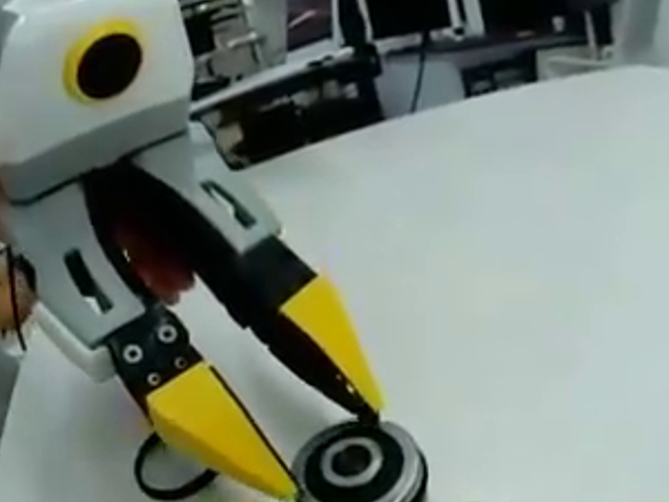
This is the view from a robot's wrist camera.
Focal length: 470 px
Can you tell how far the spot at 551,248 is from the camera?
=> 25.6cm.
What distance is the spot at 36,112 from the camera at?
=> 11.5cm.
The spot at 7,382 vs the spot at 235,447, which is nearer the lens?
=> The spot at 235,447.
